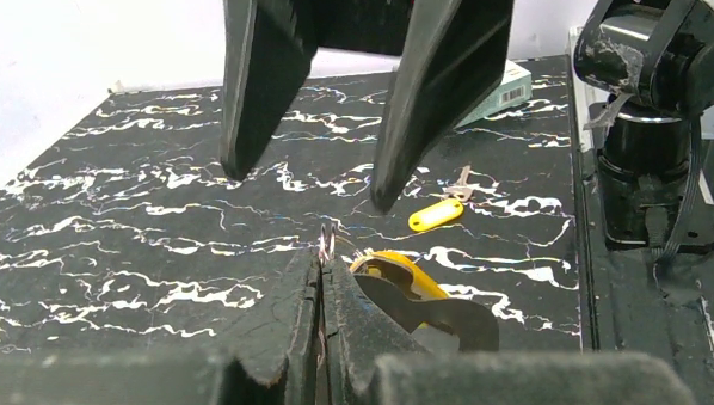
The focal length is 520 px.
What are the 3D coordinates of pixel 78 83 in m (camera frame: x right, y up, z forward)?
(-0.452, 0.193, 0.806)

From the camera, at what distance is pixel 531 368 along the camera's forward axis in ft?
0.11

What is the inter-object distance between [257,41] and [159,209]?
437 mm

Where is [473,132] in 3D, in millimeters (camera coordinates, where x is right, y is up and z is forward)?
(120, 73, 545)

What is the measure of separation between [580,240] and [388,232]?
0.15m

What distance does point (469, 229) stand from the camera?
0.43m

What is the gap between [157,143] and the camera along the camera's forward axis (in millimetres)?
672

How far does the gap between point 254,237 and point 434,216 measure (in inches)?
6.51

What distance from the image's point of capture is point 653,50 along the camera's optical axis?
34.1cm

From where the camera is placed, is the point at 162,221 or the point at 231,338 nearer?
the point at 231,338

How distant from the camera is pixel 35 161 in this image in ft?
2.33

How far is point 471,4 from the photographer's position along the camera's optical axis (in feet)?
0.50

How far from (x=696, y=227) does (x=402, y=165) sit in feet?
1.08

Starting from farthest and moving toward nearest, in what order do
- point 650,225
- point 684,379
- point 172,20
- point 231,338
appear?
point 172,20
point 650,225
point 684,379
point 231,338

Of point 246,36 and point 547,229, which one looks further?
point 547,229

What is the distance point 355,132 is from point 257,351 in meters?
0.53

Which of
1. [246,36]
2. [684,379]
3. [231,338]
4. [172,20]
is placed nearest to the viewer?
[231,338]

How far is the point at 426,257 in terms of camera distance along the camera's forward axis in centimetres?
41.8

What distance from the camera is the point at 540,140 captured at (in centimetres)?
50.8

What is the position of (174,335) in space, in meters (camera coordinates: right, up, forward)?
(-0.145, -0.106, 0.404)

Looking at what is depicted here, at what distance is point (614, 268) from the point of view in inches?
14.79

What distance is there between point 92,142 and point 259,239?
0.40 meters

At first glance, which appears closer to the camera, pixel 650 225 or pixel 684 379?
pixel 684 379
